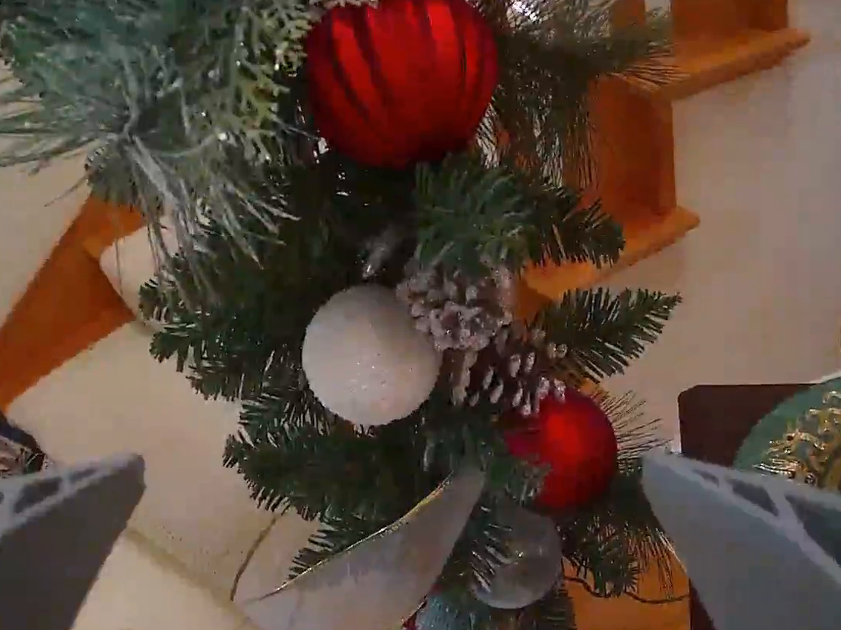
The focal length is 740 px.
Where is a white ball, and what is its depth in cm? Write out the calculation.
Position in the image: (368, 359)
Endpoints: (323, 305), (410, 413)
Size in the image = √((410 - 323)² + (413 - 305)²) = 139 px
Real size ≈ 6.6 cm
Distance from the camera = focal length · real size / size in the image = 740 · 6.6 / 139 = 35.1 cm
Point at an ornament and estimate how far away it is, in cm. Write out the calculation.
Position in the image: (402, 69)
Endpoints: (309, 93), (497, 52)
Size in the image = √((497 - 309)² + (93 - 52)²) = 192 px
Real size ≈ 7.1 cm
Distance from the camera = focal length · real size / size in the image = 740 · 7.1 / 192 = 27.4 cm
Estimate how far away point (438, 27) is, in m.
0.262
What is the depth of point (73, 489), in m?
0.089
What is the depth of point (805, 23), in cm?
86.7
